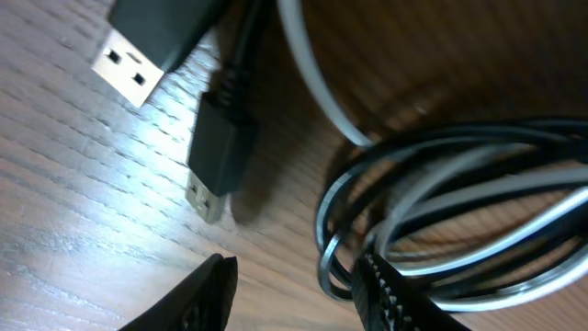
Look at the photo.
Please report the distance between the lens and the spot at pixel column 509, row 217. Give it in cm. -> About 10.5 centimetres.
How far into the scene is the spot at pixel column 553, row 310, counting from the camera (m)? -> About 0.160 metres.
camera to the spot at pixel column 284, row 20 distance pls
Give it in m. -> About 0.060 metres.
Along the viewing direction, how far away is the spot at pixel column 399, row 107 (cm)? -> About 7.5 centimetres.
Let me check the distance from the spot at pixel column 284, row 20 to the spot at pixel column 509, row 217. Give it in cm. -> About 10.2 centimetres.
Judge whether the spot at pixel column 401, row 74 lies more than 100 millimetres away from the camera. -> Nope.
